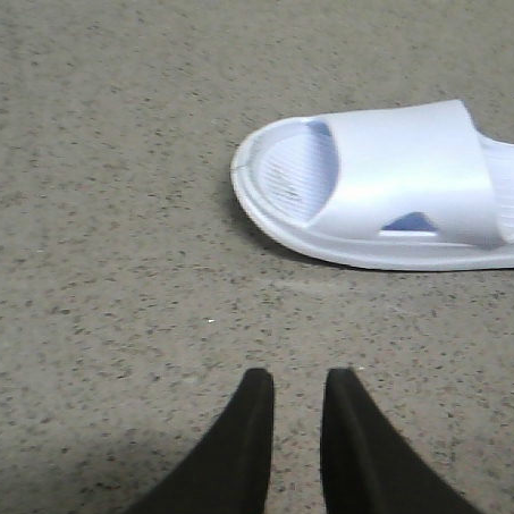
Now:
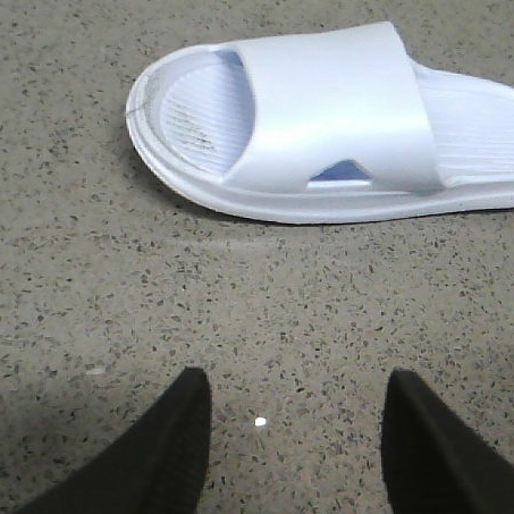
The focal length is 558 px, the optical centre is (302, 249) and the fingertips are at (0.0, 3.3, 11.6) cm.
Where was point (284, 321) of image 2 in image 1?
[352, 352]
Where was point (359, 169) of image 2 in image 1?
[426, 221]
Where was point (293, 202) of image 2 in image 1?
[365, 248]
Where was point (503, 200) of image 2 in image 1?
out of view
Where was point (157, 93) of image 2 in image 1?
[258, 154]
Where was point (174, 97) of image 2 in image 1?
[271, 158]
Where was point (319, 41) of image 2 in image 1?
[396, 115]
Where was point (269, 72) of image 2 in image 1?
[353, 138]
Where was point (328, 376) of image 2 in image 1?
[390, 405]
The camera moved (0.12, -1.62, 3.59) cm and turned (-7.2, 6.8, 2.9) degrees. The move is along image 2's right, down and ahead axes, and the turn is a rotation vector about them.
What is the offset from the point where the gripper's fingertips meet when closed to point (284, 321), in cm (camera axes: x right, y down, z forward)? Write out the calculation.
In image 1: (352, 352)
Lens distortion: small
Without the rotation = (352, 352) rotated by (7.2, -6.8, -2.9) degrees = (289, 280)
Shift in y = 280 - 321 = -41 px
Pixels from centre = 280 - 249 = 31 px
Depth = (focal length * move down - pixels from centre * move ahead) / shift = (558 * (-1.62) - 31 * 3.59) / (-41) = (-903.96 - 111.29) / (-41) = -1015.25 / (-41) = 24.8 cm
Right of the camera = (x - centre x) * depth / focal length = (284 - 302) * 24.8 / 558 = -0.8 cm
Down from the camera = (y - centre y) * depth / focal length = (321 - 249) * 24.8 / 558 = 3.2 cm
Offset = (right, down, depth) - fingertips = (-0.8, 3.2, 24.8) - (0.0, 3.3, 11.6) = (-0.8, -0.1, 13.2) cm
Would the fingertips close on that exact spot? no
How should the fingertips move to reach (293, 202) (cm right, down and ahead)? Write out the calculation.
In image 1: (365, 248)
Lens distortion: small
Without the rotation = (365, 248) rotated by (7.2, -6.8, -2.9) degrees = (297, 176)
Shift in y = 176 - 202 = -26 px
Pixels from centre = 176 - 249 = -73 px
Depth = (focal length * move down - pixels from centre * move ahead) / shift = (558 * (-1.62) - (-73) * 3.59) / (-26) = (-903.96 - (-262.07)) / (-26) = -641.89 / (-26) = 24.7 cm
Right of the camera = (x - centre x) * depth / focal length = (293 - 302) * 24.7 / 558 = -0.4 cm
Down from the camera = (y - centre y) * depth / focal length = (202 - 249) * 24.7 / 558 = -2.1 cm
Offset = (right, down, depth) - fingertips = (-0.4, -2.1, 24.7) - (0.0, 3.3, 11.6) = (-0.4, -5.4, 13.1) cm
Would the fingertips close on that exact spot? no
